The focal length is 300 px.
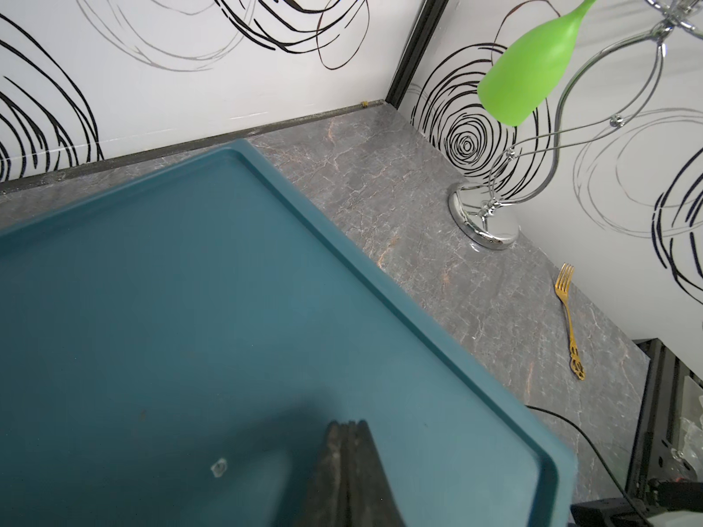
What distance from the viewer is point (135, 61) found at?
1.155 feet

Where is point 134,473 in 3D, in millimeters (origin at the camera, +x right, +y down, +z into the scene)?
(-59, 54, 78)

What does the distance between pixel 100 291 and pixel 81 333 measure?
0.01 metres

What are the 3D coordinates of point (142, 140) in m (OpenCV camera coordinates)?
(-0.298, -0.163, 0.414)

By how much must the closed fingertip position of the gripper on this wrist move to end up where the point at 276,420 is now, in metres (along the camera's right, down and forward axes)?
(-0.023, -0.004, 0.000)

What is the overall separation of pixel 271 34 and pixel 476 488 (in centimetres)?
54.8

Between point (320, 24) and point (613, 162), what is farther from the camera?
point (613, 162)

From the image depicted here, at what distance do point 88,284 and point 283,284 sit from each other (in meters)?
0.07

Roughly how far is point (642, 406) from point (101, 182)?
0.84m

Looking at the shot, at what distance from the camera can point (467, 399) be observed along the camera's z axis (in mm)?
117

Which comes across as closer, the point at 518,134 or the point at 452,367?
the point at 452,367

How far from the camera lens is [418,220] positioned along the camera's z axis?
0.52m

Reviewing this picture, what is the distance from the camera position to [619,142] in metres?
0.51

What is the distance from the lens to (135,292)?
0.10 metres

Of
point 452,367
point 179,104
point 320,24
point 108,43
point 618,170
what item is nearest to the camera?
point 452,367

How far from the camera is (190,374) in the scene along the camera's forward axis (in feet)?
0.31

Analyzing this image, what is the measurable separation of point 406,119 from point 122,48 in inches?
20.96

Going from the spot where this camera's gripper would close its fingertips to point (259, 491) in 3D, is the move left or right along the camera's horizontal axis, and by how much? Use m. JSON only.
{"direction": "left", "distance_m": 0.025}

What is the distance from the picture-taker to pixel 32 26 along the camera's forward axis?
0.918 feet

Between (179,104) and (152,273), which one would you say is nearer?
(152,273)

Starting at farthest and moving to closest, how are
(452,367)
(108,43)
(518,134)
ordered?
(518,134) > (108,43) > (452,367)

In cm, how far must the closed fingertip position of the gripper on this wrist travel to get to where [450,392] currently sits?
4.6

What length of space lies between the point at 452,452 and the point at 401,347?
38 millimetres

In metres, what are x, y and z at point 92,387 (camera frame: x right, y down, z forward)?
(-0.078, 0.035, 0.087)

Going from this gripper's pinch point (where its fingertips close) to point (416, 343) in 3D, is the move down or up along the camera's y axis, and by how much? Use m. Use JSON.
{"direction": "up", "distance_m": 0.020}

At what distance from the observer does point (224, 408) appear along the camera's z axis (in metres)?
0.09

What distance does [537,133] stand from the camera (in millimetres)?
586
